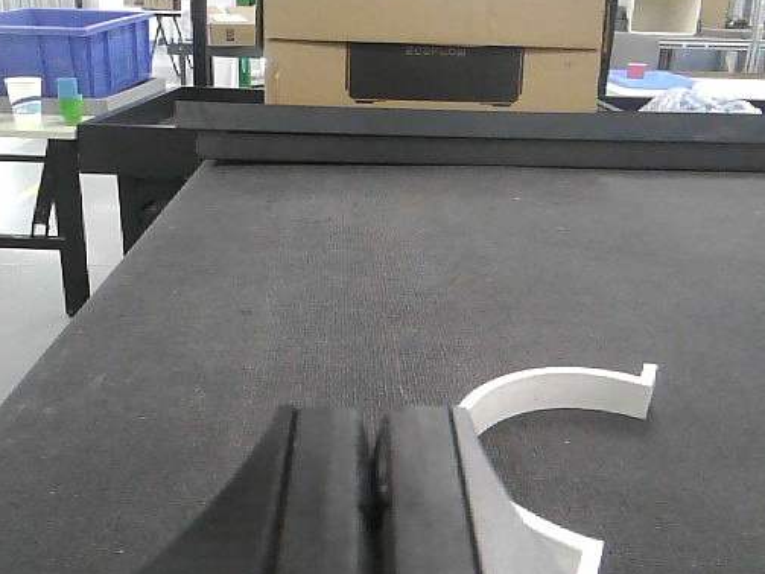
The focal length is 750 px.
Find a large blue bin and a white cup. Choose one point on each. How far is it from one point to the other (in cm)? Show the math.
Large blue bin: at (99, 47), depth ≈ 156.0 cm
White cup: at (22, 89), depth ≈ 143.8 cm
Gap across the image ≈ 15.2 cm
Depth gap = 156.0 − 143.8 = 12.2 cm
Total distance = √(gap across the image² + depth gap²) = √(15.2² + 12.2²) = 19.5 cm
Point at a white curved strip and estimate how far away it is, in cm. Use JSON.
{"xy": [552, 389], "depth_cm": 43.3}
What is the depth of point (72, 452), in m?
0.389
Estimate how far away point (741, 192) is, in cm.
92.3
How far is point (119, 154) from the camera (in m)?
1.380
